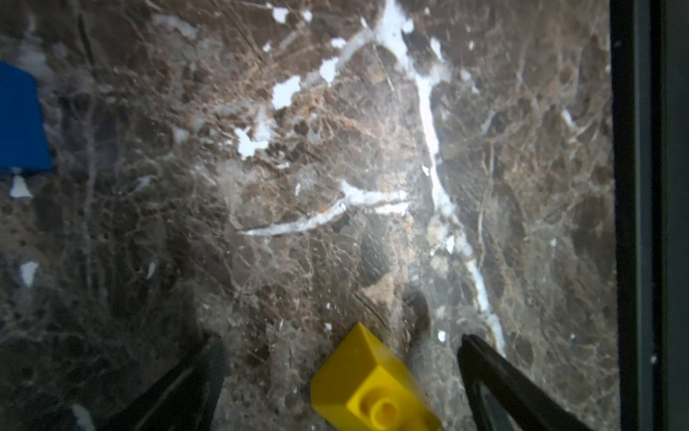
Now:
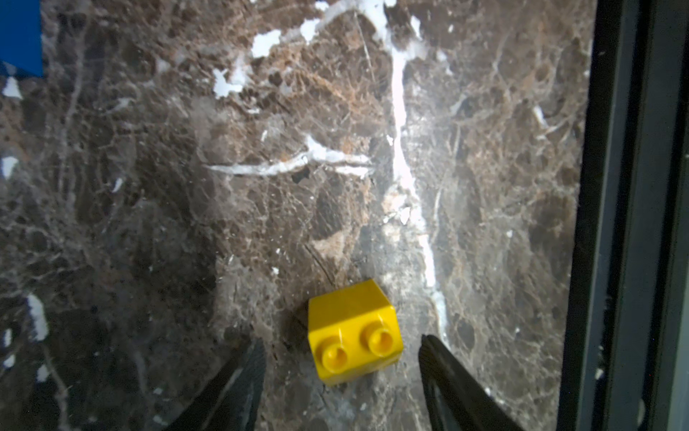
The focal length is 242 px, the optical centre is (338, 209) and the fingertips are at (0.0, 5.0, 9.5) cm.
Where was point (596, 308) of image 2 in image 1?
[644, 299]
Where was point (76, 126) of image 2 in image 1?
[97, 216]
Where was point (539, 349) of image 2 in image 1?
[595, 350]
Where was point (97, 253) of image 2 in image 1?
[140, 346]
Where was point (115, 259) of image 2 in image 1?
[160, 349]
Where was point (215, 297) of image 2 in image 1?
[270, 366]
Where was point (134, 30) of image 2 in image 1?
[144, 102]
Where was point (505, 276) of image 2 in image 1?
[555, 285]
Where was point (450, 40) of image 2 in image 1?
[472, 57]
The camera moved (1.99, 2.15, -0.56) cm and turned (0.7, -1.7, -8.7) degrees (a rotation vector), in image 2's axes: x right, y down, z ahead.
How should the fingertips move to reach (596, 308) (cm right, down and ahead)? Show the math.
Match in image 1: (644, 299)
Lens distortion: small
With the camera's turn undone = (644, 299) rotated by (-0.7, 1.7, 8.7) degrees = (647, 354)
Parallax in x = 647 − 596 = 51 px
Pixels from centre = 647 − 338 = 309 px
Depth = (focal length × move right − pixels from centre × move ahead) / parallax = (242 × 1.99 − 309 × (-0.56)) / 51 = (481.58 − (-173.04)) / 51 = 654.62 / 51 = 12.8 cm
Right of the camera ≈ 13.7 cm
Down from the camera ≈ 5.0 cm
From the fingertips = (right, down, depth) − fingertips = (13.7, 5.0, 12.8) − (0.0, 5.0, 9.5) = (13.7, 0.0, 3.3) cm
Is that point where the fingertips would close? no
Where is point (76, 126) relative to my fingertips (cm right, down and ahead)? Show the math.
Match in image 1: (97, 216)
Lens distortion: small, but non-square pixels can throw off triangulation
Estimated depth ≈ 9.8 cm
Right of the camera ≈ -10.6 cm
Down from the camera ≈ -3.1 cm
From the fingertips = (right, down, depth) − fingertips = (-10.6, -3.1, 9.8) − (0.0, 5.0, 9.5) = (-10.6, -8.1, 0.3) cm
Is that point where the fingertips would close? no
